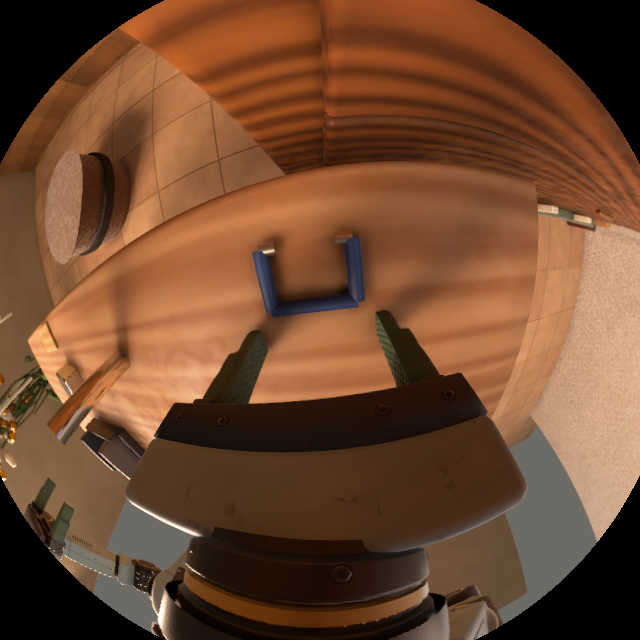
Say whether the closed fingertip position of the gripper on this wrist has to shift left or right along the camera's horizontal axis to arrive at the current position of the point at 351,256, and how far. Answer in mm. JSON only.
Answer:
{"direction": "right", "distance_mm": 19}

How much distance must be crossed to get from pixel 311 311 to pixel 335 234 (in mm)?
50

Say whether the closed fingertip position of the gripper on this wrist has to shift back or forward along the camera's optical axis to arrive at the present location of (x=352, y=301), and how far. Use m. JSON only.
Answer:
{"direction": "back", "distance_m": 0.021}

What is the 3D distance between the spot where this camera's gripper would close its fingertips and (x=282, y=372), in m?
0.048

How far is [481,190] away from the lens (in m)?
0.101

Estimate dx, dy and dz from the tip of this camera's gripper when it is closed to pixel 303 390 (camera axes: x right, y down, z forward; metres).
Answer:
(-0.013, 0.052, 0.025)

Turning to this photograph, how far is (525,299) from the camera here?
0.135 meters

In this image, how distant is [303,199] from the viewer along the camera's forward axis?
114mm

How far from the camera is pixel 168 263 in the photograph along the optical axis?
13.0cm

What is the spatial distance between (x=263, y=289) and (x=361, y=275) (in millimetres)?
61

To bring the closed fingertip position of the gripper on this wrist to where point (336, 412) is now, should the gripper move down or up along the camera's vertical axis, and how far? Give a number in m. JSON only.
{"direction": "down", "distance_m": 0.018}

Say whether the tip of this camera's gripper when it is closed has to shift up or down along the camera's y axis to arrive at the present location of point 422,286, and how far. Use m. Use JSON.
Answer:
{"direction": "up", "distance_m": 0.032}

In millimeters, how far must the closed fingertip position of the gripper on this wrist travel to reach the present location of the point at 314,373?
38

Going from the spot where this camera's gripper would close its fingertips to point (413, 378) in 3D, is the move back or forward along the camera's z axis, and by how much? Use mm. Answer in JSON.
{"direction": "back", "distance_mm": 72}

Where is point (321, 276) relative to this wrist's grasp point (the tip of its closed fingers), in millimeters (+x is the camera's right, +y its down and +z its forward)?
(2, -37, -18)

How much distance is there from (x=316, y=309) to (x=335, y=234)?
4.7 cm

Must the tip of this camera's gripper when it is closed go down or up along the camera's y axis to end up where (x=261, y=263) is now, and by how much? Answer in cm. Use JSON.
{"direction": "up", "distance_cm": 4.3}

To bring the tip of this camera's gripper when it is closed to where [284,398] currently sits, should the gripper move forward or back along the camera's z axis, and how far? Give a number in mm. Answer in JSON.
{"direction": "forward", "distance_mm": 30}

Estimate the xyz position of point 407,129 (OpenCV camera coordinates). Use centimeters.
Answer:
(7.8, -16.9, 12.5)

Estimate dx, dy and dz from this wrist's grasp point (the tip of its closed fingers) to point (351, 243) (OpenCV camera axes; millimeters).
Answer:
(19, -53, -36)
